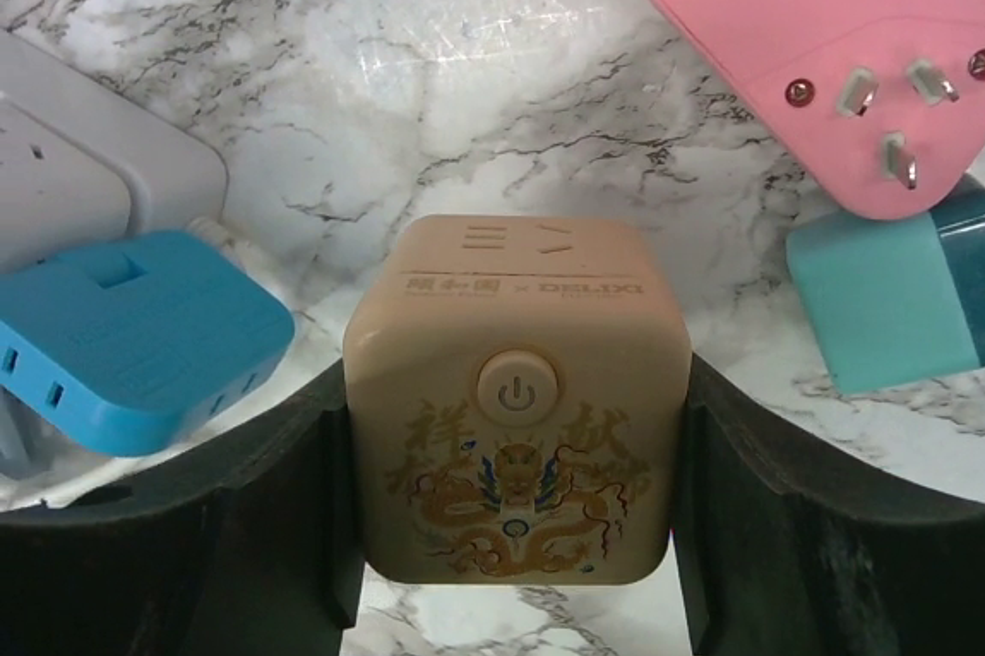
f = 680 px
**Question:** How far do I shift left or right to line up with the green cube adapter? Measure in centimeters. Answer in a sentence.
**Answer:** For the fingers to line up with the green cube adapter, the hand should shift 8.8 cm to the right.

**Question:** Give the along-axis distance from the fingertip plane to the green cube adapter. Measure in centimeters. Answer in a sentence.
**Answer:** The along-axis distance from the fingertips to the green cube adapter works out to 1.1 cm.

